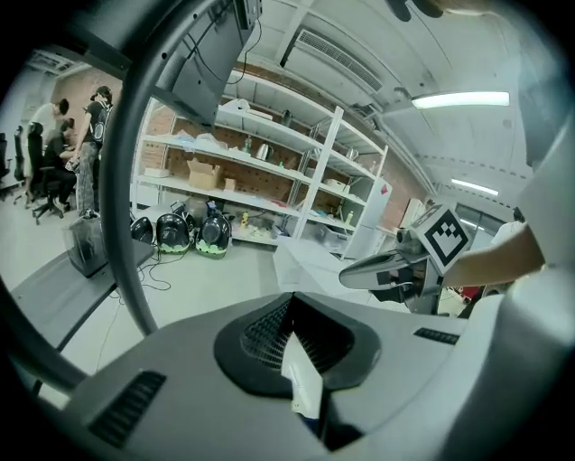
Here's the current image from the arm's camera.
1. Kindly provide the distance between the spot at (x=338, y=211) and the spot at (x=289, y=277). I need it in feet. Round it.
About 6 feet apart.
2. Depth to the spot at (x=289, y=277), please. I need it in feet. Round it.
Maybe 4 feet.
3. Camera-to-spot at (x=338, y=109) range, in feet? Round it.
About 4 feet.
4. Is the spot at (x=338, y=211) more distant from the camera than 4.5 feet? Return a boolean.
true
